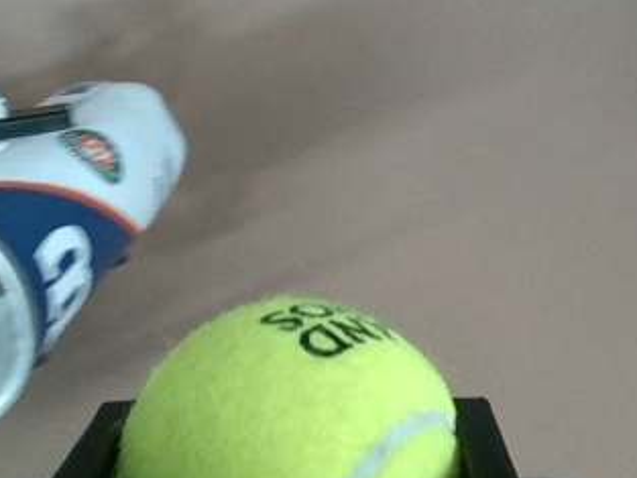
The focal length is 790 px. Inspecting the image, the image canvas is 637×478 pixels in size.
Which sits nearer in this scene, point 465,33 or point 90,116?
point 90,116

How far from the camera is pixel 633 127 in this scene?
42.9cm

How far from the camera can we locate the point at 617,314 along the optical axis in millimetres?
478

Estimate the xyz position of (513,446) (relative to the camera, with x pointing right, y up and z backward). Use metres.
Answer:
(0.127, -0.133, -0.522)

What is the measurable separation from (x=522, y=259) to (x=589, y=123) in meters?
0.090

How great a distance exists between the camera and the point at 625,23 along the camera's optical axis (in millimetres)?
406

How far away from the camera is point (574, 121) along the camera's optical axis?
430 millimetres

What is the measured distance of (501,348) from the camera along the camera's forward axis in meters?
0.494

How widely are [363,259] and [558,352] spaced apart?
0.136 metres

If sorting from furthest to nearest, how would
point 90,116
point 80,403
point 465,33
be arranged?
point 80,403 > point 465,33 > point 90,116

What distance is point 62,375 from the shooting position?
1.688 feet

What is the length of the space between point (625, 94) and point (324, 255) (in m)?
0.194

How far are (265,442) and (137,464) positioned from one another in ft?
0.083

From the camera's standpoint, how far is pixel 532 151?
43.9 centimetres

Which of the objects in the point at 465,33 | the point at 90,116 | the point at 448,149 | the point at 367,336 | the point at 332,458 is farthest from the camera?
the point at 448,149

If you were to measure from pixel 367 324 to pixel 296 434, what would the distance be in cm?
3.4

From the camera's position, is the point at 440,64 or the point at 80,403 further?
the point at 80,403

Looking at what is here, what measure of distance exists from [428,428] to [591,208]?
0.342 metres

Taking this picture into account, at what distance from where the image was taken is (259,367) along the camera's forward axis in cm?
14.4

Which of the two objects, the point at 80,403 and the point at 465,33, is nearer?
the point at 465,33

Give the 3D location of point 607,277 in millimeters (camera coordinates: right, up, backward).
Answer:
(173, -23, -469)

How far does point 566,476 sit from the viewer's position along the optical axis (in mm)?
531

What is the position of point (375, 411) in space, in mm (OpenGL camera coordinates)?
(10, -29, -139)
